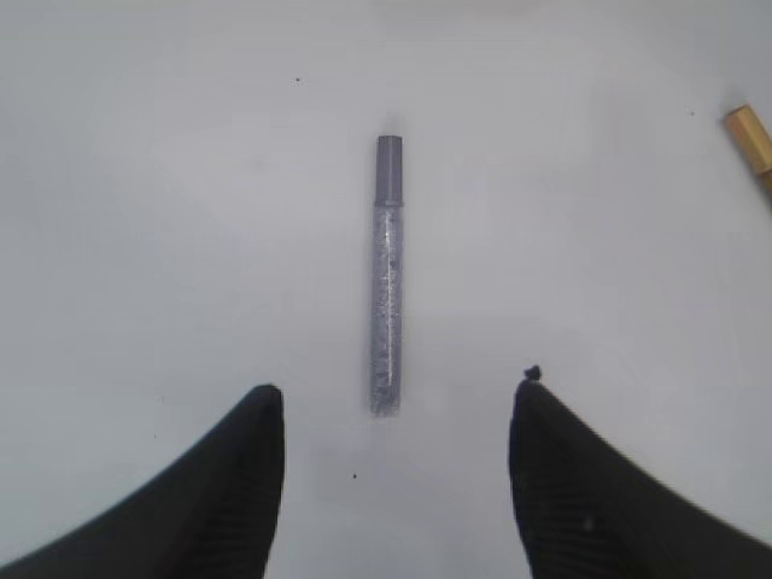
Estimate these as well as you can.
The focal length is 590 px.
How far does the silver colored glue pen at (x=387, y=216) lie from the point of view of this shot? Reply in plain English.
Close to 26.9 centimetres.

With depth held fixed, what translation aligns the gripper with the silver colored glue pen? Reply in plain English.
That's 0.3 centimetres left and 0.2 centimetres up.

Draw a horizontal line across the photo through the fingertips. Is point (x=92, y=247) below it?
No.

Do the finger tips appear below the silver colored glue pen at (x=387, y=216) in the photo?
Yes.

